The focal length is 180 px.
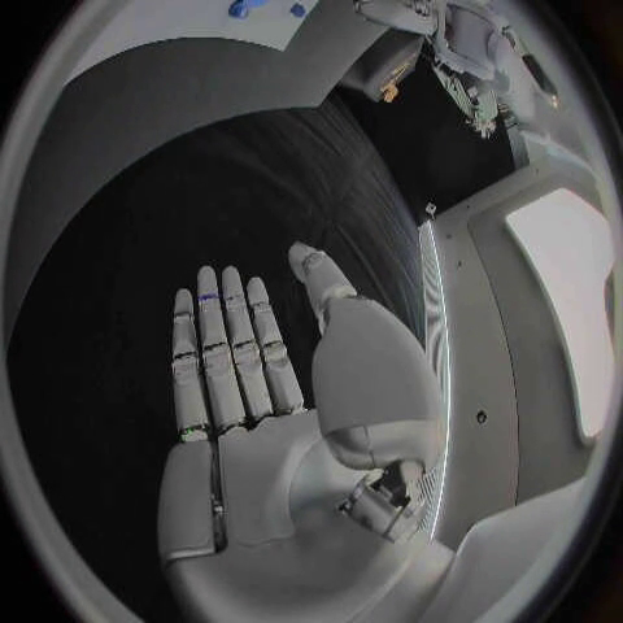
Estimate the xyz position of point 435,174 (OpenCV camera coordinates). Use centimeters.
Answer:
(192.1, -163.7, 188.1)

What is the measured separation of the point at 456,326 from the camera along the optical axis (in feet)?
5.10

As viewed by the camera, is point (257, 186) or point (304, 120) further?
point (304, 120)

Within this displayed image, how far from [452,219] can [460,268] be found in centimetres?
79.4

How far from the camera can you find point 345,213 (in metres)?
1.04

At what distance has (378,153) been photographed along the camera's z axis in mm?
2056

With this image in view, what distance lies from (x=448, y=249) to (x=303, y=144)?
7.532 feet

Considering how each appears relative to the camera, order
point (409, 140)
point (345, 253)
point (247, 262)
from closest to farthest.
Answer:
point (247, 262), point (345, 253), point (409, 140)

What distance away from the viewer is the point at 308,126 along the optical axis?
1037 mm

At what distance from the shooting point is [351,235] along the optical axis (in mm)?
1022

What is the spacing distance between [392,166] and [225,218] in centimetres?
270.1

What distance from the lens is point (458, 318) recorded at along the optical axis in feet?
5.11

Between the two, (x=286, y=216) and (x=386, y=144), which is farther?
(x=386, y=144)

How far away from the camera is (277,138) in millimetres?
795

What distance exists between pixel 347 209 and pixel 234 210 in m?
0.78

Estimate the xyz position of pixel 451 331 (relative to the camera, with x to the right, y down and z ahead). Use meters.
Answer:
(1.641, 0.179, 1.586)

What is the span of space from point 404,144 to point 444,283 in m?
1.66

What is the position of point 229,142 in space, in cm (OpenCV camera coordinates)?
(-34.1, -60.2, 59.4)

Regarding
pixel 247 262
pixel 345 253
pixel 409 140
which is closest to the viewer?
pixel 247 262

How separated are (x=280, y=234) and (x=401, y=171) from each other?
256.1cm

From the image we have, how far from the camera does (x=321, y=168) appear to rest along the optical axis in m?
0.99

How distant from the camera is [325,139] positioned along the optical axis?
114.3 cm

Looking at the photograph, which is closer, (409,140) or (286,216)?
(286,216)
